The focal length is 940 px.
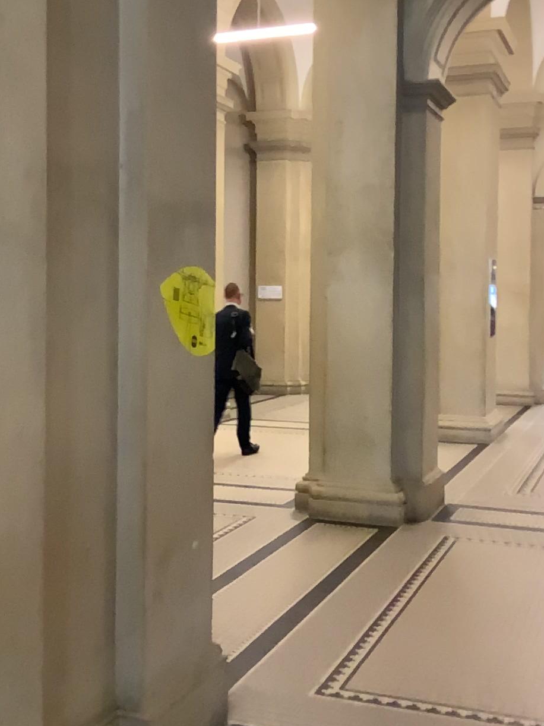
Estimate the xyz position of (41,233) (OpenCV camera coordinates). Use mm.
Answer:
(-641, -361, 2625)

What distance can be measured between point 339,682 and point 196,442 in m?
1.31

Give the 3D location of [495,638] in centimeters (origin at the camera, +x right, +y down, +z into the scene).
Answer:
(105, 129, 449)

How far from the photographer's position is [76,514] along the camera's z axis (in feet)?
9.76

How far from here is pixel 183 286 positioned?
11.0 feet

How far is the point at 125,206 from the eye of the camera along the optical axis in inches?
122

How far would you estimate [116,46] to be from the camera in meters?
3.04

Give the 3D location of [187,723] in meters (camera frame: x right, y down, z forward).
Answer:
(-0.29, 1.27, 3.43)

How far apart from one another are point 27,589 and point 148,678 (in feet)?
2.67

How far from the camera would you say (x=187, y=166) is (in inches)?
132

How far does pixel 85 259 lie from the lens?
293 cm

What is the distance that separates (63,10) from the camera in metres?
2.71

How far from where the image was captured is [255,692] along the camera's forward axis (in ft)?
13.0

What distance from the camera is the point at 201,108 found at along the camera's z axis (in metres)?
3.39
